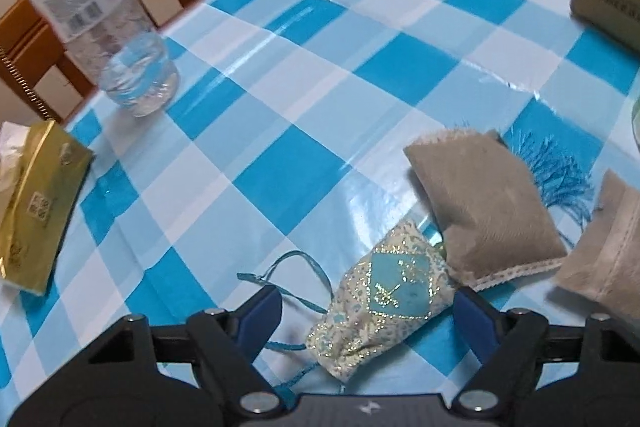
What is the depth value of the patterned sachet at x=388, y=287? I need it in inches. 6.3 in
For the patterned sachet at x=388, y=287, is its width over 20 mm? yep
